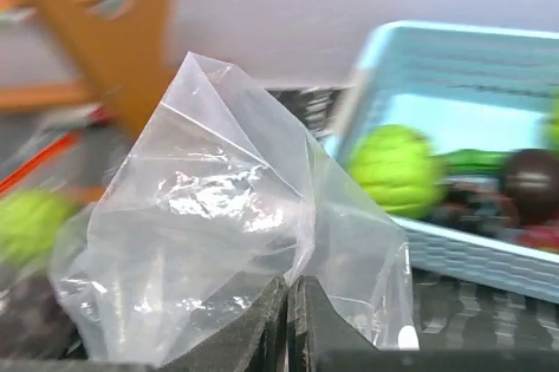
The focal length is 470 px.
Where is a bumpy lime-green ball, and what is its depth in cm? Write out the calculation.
Position in the image: (391, 165)
Endpoints: (367, 136), (434, 203)
Size in pixels = sqrt((434 - 367)**2 + (203 - 136)**2) = 95 px
Actual size ~ 6.8 cm
Depth = focal length * actual size / size in pixels = 470 * 6.8 / 95 = 33.6 cm
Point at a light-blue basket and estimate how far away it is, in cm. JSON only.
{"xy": [475, 86], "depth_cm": 44.6}
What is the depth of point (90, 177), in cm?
51.6
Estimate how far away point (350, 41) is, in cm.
47.2
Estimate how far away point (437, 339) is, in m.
0.358
